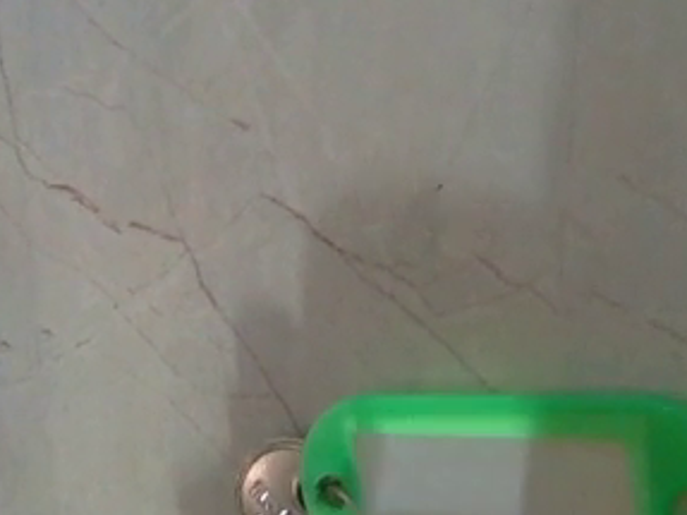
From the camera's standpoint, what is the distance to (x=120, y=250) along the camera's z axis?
12.4cm

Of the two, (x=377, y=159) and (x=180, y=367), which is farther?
(x=180, y=367)

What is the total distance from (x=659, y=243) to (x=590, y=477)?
0.89 inches

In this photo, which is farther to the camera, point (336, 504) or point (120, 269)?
point (120, 269)

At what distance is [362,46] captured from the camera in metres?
0.098

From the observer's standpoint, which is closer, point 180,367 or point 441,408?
point 441,408

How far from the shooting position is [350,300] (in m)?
0.102

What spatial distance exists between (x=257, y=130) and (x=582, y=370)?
0.148 ft

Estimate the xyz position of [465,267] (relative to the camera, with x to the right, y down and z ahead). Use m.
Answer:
(0.012, 0.001, 0.093)

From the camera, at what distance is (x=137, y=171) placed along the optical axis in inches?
4.74

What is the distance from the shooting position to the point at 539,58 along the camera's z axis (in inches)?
3.39

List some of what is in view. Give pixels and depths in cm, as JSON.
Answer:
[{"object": "bright green oblong tag", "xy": [546, 511], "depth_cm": 8.9}]

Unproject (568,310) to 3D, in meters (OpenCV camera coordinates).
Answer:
(0.021, 0.005, 0.087)

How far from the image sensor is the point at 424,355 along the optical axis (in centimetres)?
9.7

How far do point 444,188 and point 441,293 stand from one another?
1.0 centimetres

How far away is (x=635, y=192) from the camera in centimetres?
8.2

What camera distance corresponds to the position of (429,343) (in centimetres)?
9.6
